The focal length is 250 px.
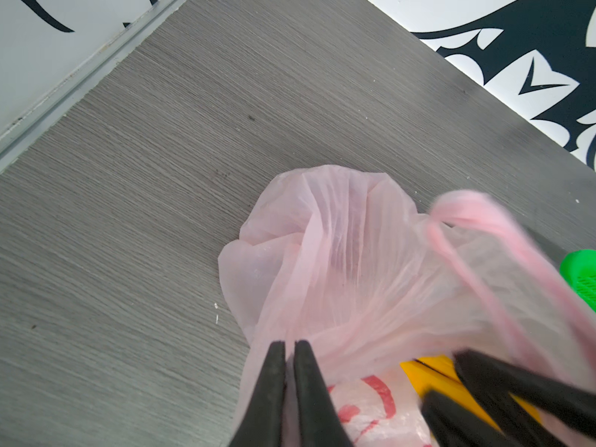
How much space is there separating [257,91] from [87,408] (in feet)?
1.09

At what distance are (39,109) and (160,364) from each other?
11.55 inches

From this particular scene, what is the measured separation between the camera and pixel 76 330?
0.20 meters

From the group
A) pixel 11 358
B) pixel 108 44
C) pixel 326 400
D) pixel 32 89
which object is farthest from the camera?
pixel 108 44

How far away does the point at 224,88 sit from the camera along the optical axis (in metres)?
0.30

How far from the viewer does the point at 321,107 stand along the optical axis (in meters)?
0.34

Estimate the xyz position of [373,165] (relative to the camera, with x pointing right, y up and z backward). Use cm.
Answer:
(10.3, 7.5, -34.3)

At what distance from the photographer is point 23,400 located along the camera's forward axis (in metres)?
0.18

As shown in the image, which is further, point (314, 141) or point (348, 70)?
point (348, 70)

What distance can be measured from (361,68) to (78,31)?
374mm

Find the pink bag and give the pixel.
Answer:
(338,247)

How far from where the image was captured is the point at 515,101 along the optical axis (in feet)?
1.69

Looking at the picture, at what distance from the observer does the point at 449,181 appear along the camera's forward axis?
38.2 cm

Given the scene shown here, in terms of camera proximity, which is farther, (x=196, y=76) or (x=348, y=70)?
(x=348, y=70)

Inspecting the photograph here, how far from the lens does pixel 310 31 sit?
1.221ft

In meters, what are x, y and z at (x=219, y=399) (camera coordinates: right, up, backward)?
(-0.067, -0.140, -0.217)

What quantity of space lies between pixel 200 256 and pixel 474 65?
0.60 metres

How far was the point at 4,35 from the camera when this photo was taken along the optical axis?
215 millimetres
